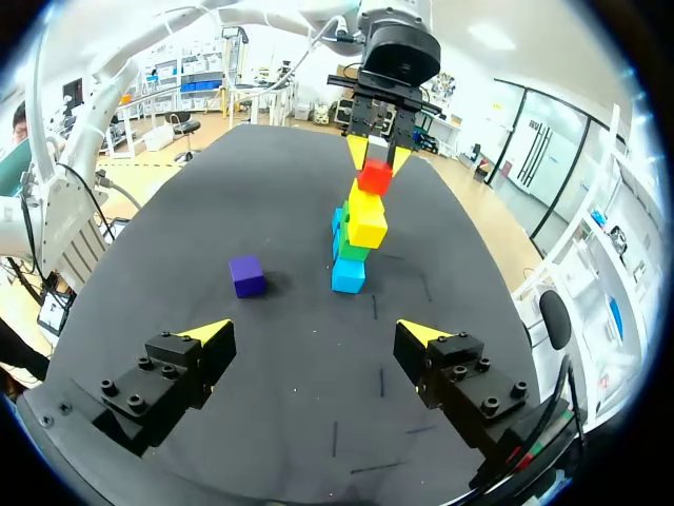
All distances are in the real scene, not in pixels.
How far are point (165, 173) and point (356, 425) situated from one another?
7.928 ft

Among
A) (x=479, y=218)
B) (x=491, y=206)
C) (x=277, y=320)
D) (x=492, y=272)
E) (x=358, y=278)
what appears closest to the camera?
(x=277, y=320)

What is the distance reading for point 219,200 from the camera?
33.1cm

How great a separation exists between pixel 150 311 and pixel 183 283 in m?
0.054

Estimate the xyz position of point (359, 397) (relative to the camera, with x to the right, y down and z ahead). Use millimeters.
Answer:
(34, 139, 167)

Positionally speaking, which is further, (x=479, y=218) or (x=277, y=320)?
(x=479, y=218)

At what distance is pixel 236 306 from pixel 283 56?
3.987 metres

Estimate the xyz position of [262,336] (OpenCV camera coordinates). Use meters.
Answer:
(-0.058, 0.087, 0.196)

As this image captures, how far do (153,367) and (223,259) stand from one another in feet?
0.699

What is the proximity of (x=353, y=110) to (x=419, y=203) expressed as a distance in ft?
0.989

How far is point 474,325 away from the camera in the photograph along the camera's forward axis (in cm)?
24.2

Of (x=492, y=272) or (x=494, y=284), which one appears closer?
(x=494, y=284)

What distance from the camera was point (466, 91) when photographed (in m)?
2.964

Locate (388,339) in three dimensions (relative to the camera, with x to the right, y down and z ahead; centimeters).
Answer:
(6.9, 10.0, 21.6)

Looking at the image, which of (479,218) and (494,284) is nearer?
(494,284)

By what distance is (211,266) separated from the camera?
0.241 metres

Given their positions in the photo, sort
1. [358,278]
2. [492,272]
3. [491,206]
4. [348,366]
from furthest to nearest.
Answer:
[491,206] > [492,272] > [358,278] > [348,366]

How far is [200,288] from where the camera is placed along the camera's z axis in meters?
0.217

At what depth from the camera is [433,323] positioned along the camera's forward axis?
0.782 feet

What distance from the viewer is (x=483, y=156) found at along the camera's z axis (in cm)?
373.7

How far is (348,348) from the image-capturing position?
0.203 meters

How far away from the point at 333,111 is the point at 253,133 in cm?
366.0

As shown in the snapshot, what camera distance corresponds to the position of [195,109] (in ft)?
10.841
